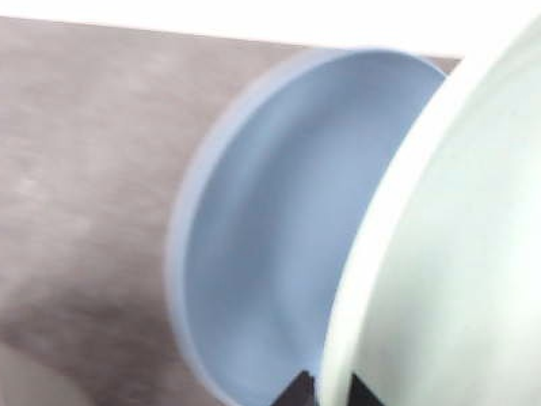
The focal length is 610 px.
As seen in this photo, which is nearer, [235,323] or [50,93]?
[235,323]

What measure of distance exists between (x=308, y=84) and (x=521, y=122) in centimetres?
15.0

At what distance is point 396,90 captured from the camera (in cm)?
31.4

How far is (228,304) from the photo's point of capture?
0.307 meters

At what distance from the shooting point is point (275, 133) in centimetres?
29.0

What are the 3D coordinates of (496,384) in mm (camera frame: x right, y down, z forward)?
(61, 49, 158)

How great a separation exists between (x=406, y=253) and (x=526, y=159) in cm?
4.3

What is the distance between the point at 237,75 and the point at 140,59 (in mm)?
111

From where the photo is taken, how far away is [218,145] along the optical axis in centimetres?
26.6

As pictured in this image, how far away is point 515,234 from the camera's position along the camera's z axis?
15.4 cm

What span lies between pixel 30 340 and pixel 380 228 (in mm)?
427

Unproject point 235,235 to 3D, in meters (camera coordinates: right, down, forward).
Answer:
(-0.017, 0.016, 0.300)

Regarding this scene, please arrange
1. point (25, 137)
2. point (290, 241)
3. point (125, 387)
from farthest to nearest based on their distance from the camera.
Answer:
point (25, 137), point (125, 387), point (290, 241)

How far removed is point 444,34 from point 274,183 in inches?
11.00

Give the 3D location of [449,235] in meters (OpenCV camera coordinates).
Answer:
(0.042, 0.008, 0.141)

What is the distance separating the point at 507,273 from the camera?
0.155 meters

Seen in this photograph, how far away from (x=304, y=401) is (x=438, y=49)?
46.7 cm

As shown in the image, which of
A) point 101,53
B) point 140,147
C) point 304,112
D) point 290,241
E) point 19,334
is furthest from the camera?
point 101,53

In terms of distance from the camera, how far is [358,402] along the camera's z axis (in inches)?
4.17

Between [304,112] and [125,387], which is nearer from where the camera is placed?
[304,112]

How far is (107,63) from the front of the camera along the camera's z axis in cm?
63.1

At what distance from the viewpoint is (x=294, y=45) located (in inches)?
22.68

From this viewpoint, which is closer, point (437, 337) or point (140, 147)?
point (437, 337)
